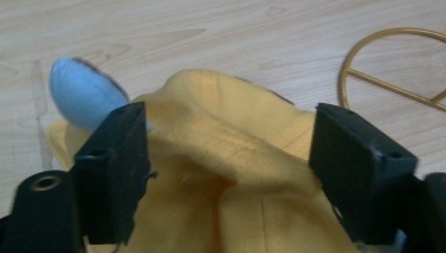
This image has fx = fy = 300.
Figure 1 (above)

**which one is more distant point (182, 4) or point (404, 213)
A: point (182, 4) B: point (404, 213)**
A

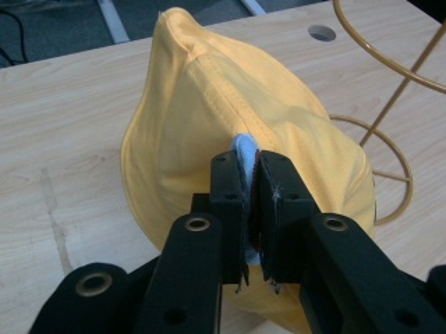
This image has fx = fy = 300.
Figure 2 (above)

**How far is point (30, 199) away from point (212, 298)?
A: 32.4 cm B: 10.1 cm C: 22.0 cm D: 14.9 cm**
A

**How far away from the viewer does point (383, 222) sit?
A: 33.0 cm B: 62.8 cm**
A

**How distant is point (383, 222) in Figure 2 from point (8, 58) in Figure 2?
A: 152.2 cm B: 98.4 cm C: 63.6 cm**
A

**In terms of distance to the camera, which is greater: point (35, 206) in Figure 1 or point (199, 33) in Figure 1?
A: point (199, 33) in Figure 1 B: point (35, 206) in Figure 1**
A

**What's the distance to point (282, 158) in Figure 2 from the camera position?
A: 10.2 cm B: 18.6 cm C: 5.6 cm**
A

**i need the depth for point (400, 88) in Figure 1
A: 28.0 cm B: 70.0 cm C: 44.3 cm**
A

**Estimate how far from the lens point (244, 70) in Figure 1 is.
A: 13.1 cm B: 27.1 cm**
B

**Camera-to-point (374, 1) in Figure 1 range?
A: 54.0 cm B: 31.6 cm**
B

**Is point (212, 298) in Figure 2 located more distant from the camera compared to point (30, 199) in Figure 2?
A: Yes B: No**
B

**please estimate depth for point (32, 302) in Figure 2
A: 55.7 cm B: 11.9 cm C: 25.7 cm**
C

